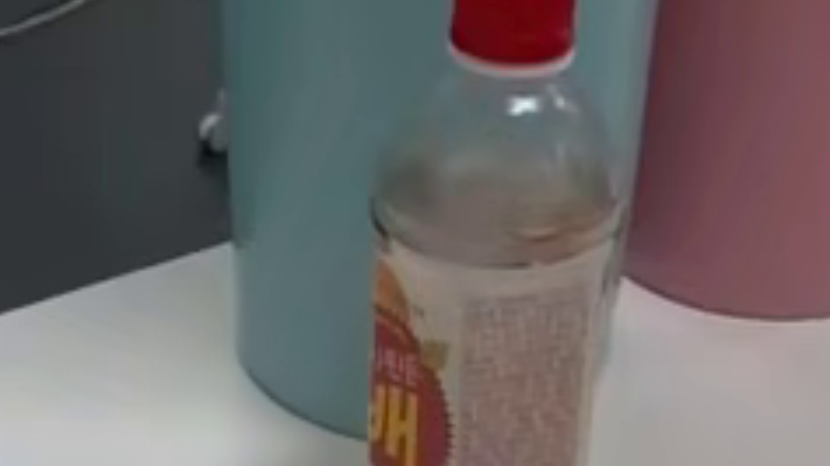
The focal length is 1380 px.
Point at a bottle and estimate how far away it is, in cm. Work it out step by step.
Position in the image: (488, 331)
Edges: (374, 307), (612, 312)
Size in pixels = sqrt((612 - 374)^2 + (312 - 307)^2) = 238 px
Real size: about 6.5 cm
Distance = focal length * real size / size in pixels = 1380 * 6.5 / 238 = 37.7 cm
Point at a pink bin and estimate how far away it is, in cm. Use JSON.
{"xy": [824, 1], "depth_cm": 51.2}
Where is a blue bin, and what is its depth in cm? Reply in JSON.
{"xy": [397, 15], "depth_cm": 41.4}
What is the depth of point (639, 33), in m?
0.466
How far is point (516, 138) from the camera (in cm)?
34.4
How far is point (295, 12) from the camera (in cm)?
42.7
